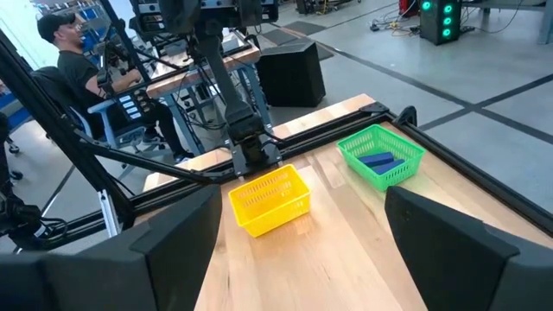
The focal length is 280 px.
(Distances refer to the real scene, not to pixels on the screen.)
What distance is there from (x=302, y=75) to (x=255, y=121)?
2.08 metres

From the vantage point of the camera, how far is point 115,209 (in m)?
0.69

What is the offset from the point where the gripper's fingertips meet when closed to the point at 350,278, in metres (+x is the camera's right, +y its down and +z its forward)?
(0.106, 0.176, 0.325)

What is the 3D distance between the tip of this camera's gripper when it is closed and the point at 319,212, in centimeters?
47.0

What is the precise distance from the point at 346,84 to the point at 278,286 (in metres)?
2.91

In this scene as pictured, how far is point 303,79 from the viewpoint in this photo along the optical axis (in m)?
2.66

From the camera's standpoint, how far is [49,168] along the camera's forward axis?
3418 mm

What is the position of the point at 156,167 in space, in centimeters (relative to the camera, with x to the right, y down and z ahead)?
(-28.5, 3.2, 67.1)

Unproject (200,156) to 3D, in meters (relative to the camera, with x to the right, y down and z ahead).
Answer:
(-0.233, 0.010, 0.874)

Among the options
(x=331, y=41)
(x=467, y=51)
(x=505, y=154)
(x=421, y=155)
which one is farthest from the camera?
(x=331, y=41)

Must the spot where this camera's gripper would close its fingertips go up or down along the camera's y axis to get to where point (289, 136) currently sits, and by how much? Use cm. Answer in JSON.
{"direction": "up", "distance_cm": 6.8}

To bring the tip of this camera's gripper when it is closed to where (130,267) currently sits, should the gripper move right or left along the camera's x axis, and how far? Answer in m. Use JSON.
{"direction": "left", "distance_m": 0.040}

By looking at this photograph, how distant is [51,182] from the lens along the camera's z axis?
310.1 cm

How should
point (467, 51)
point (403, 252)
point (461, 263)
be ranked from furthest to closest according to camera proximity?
point (467, 51)
point (403, 252)
point (461, 263)

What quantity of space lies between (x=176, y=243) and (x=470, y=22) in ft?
14.84

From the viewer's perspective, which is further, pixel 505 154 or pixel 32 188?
pixel 32 188

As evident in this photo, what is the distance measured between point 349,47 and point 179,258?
14.571ft

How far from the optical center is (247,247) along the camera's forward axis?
54.0 cm

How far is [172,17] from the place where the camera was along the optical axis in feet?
1.14

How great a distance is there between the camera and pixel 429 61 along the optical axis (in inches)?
117.73

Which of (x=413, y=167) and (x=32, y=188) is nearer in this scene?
(x=413, y=167)

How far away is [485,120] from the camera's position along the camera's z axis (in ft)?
6.45

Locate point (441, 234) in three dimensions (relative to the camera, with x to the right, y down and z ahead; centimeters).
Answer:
(4.5, 2.2, 7.5)

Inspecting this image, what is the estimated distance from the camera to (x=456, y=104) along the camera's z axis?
2.23 meters

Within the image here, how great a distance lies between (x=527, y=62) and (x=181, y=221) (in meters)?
3.37

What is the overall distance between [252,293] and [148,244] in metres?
0.45

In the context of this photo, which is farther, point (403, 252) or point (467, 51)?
point (467, 51)
